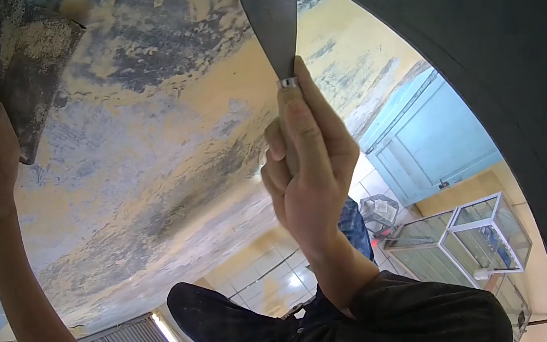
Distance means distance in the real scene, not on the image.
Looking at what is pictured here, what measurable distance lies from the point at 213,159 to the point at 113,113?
0.792 feet

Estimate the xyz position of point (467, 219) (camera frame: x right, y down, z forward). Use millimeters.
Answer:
(1440, 337, 1359)

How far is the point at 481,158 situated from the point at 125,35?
7.256 ft

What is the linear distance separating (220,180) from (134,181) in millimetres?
239

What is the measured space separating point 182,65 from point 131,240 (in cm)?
42.0

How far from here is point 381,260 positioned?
8.346 feet

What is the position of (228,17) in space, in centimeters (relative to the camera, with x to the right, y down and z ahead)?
(-4.2, -14.8, 19.7)

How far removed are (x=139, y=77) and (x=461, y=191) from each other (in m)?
2.468

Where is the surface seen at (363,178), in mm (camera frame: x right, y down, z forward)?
(1068, 80, 2760)

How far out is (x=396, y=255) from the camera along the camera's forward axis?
234.3cm

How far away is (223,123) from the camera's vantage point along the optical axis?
1.158 ft

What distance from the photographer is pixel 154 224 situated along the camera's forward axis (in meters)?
0.483

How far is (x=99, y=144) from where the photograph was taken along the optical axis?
212 mm

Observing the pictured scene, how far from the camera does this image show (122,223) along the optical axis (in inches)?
14.91

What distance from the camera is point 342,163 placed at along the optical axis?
190 mm

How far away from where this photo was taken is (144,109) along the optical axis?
0.225 metres

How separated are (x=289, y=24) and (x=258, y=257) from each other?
2.304m

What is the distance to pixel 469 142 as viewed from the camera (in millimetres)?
1438
